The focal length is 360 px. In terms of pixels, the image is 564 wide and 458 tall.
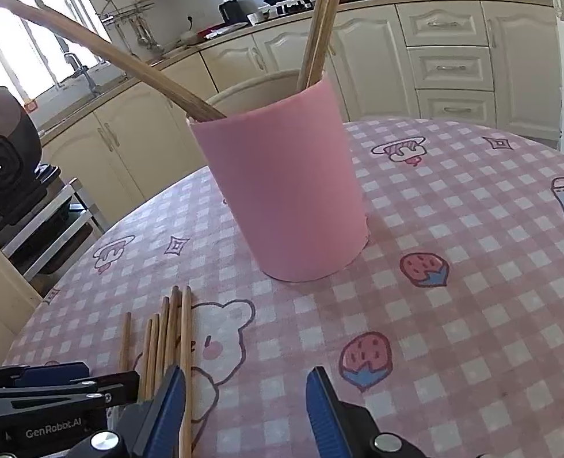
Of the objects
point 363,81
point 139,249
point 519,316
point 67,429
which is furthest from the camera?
point 363,81

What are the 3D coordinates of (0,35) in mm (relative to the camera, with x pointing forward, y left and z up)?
(1415, 1629, 1301)

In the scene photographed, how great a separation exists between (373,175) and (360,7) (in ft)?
5.134

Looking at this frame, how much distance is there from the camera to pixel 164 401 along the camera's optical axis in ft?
0.297

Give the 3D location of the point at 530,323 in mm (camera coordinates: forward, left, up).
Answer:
(141, -126, -40)

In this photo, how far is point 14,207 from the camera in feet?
2.265

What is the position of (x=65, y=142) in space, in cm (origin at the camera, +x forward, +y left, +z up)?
(133.1, 93.2, 41.8)

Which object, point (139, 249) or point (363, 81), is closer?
point (139, 249)

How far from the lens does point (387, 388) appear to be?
143 mm

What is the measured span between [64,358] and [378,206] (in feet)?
0.863

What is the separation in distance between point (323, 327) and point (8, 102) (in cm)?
89.3

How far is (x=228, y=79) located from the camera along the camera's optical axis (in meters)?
2.049

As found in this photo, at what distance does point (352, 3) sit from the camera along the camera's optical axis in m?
1.431

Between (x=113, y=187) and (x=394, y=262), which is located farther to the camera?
(x=113, y=187)

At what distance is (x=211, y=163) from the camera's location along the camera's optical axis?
182mm

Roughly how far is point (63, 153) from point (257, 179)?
1.514 m

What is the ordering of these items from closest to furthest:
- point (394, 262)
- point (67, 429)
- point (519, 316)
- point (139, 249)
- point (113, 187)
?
point (67, 429) → point (519, 316) → point (394, 262) → point (139, 249) → point (113, 187)

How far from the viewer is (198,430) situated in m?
0.151

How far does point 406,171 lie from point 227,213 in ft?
0.513

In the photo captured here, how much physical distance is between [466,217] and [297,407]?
0.161m

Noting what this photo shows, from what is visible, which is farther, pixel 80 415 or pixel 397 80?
pixel 397 80

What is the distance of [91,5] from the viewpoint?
6.037 feet

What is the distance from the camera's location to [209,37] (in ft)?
6.670
